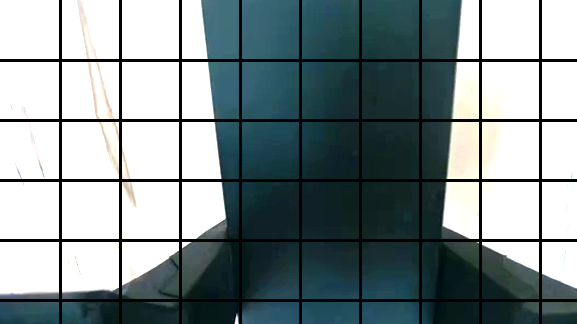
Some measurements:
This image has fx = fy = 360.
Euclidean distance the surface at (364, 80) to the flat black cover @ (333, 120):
1.0 centimeters
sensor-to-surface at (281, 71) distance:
7.1 centimeters
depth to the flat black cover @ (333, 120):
7.2 centimeters
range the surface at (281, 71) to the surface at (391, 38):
2.2 centimeters
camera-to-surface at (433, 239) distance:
7.7 centimeters
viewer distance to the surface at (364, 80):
6.9 centimeters
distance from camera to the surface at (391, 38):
6.7 centimeters
